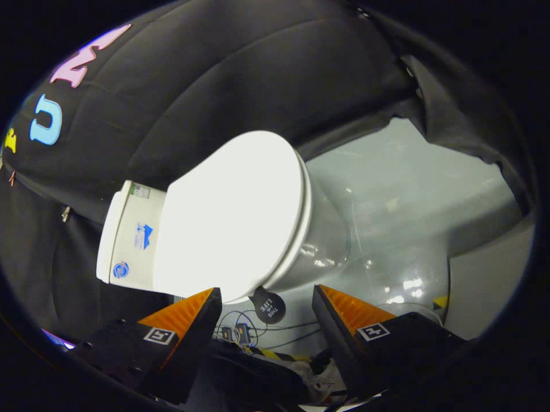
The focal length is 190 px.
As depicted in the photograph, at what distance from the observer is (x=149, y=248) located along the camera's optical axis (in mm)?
437

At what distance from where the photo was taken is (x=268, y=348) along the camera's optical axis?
46.5 centimetres

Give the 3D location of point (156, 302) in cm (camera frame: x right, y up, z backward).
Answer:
(-89.4, -83.4, -102.3)

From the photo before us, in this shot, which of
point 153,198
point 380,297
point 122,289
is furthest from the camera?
point 122,289

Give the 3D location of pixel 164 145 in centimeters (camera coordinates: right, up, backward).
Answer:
(-40.0, 25.9, -56.7)

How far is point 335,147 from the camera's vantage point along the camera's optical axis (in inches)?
24.45

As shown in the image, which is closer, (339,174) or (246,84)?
(246,84)

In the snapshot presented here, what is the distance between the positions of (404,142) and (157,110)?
78.3 cm

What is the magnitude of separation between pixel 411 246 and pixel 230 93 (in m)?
0.681

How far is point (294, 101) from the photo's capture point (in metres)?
0.483

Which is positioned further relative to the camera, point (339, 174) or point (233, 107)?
point (339, 174)

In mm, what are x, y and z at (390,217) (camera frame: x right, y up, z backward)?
(313, -31, -440)

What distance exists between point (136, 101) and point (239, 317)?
0.944 meters

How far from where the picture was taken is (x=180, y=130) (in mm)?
524

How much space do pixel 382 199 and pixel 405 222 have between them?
0.104m

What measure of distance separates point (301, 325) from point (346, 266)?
0.243 meters

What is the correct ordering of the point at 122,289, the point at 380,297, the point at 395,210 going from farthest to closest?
the point at 122,289 → the point at 395,210 → the point at 380,297

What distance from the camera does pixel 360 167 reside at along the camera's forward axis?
0.540m

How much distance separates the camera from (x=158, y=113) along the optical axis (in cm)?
44.0

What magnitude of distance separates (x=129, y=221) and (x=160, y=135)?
1.152 feet

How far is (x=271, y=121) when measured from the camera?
549mm

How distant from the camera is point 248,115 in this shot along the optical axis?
1.713 feet

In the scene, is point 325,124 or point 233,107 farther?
point 325,124
